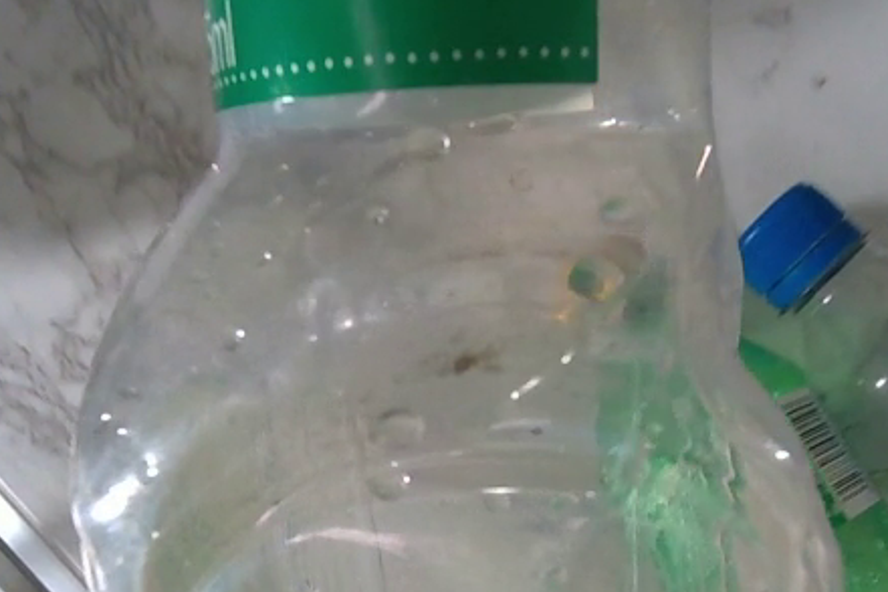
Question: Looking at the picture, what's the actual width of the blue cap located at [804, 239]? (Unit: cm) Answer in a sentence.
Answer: The estimated width of the blue cap located at [804, 239] is 3.1 centimeters.

